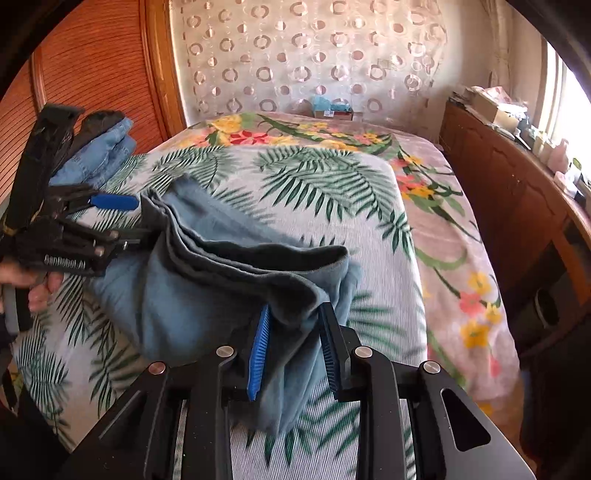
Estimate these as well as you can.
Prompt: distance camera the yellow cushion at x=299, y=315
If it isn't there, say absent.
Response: absent

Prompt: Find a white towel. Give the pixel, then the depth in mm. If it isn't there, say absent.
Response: absent

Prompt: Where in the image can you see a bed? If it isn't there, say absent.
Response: x=332, y=177

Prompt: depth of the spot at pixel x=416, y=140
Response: The depth of the spot at pixel x=416, y=140 is 1037 millimeters.

